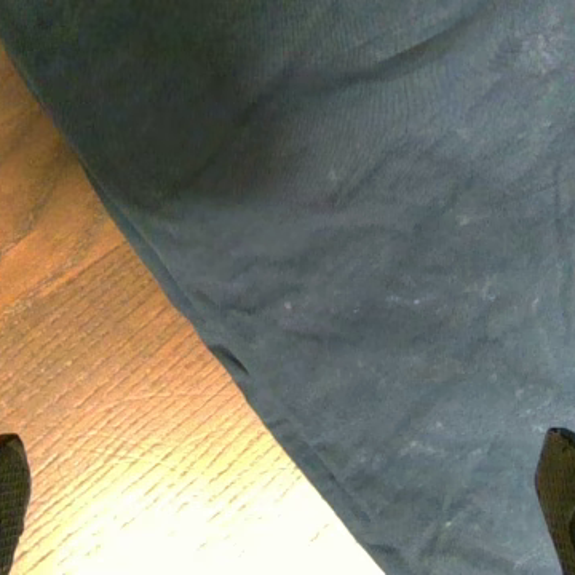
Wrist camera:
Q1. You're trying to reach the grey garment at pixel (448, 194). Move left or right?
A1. right

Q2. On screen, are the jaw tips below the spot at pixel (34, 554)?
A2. no

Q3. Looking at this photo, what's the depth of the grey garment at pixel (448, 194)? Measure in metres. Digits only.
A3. 0.210

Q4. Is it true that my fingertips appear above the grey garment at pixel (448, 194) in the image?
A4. no

